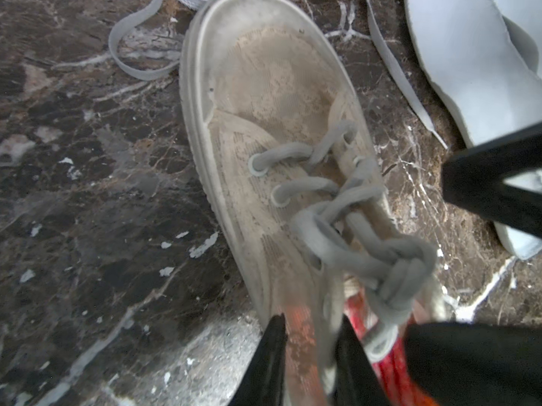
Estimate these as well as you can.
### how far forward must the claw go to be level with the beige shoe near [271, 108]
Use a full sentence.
In the gripper's forward direction, the gap from the tips to the beige shoe near [271, 108] measures 7.1 centimeters.

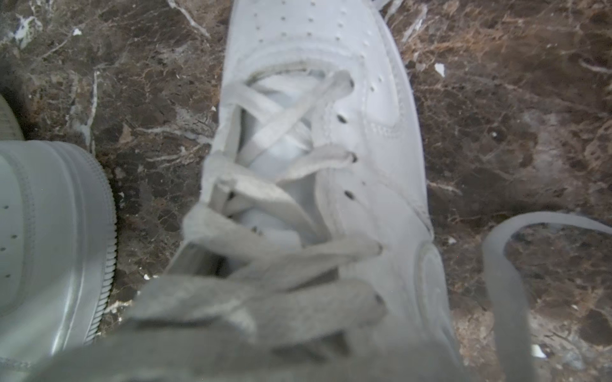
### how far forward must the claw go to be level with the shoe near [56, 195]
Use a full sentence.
In the gripper's forward direction, the gap from the tips to the shoe near [56, 195] measures 5.9 centimeters.

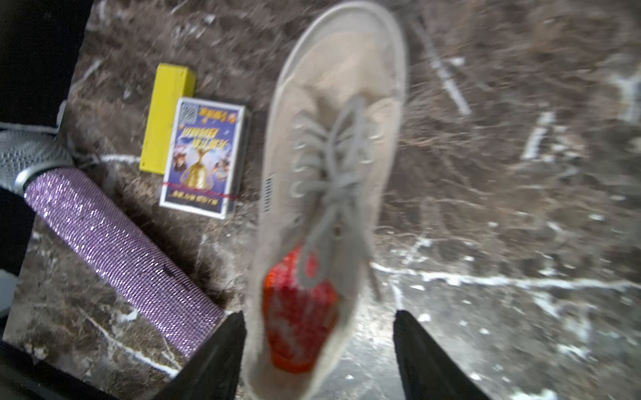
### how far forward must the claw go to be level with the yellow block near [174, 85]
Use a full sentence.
In the gripper's forward direction, the gap from the tips to the yellow block near [174, 85] measures 15.2 centimeters.

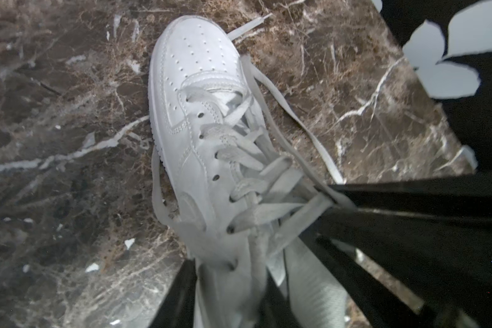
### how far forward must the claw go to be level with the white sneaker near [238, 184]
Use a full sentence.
In the gripper's forward direction, the gap from the tips to the white sneaker near [238, 184] measures 2.2 centimeters.

